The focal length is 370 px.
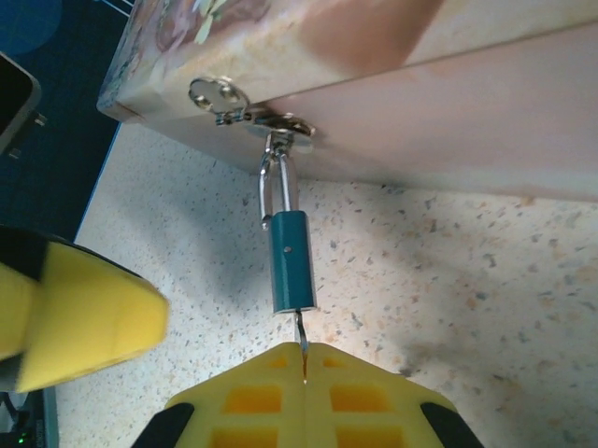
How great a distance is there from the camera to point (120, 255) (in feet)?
1.23

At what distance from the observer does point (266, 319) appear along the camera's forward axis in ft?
0.56

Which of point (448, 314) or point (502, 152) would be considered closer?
point (502, 152)

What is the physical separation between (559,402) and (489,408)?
1.6 centimetres

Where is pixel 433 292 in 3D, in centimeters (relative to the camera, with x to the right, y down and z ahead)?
(4.2, 2.1, 11.5)

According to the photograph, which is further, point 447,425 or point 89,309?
point 89,309

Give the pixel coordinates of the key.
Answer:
[301, 331]

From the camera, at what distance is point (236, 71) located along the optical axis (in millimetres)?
78

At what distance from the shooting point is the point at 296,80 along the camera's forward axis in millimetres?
74

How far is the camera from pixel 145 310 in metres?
0.13

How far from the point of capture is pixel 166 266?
0.28 meters

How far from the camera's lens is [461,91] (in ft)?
0.21

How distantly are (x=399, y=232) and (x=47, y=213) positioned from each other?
66.9 cm

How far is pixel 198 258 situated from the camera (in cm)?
24.2

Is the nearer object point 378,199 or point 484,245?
point 484,245

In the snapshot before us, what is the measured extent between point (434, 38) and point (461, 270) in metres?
0.08

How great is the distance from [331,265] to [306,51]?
0.10m

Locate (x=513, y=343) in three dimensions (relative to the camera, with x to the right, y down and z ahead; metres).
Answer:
(0.056, 0.030, 0.095)
